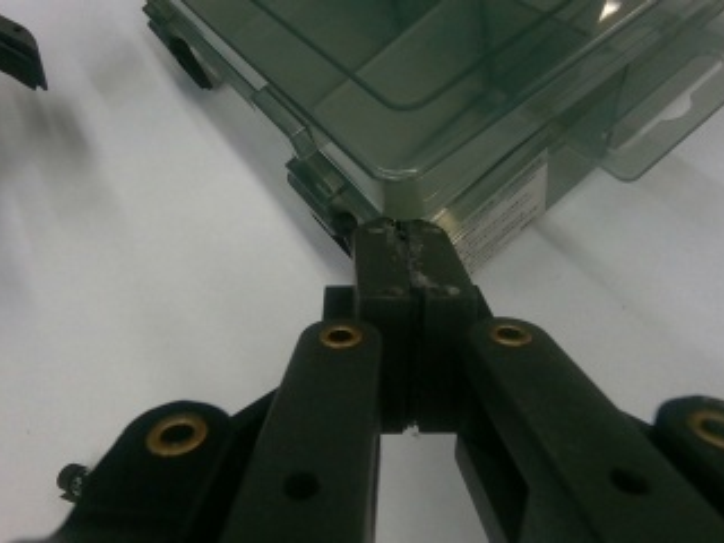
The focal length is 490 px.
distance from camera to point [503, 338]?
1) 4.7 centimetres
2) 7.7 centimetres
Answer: 2
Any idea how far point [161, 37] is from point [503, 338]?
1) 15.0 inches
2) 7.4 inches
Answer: 2
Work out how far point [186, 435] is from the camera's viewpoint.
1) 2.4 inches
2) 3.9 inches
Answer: 1
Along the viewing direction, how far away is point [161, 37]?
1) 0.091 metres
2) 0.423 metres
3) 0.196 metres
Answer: 3
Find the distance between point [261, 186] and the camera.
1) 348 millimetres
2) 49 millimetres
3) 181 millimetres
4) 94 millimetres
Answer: 3
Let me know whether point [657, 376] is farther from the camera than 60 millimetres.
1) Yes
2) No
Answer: 1
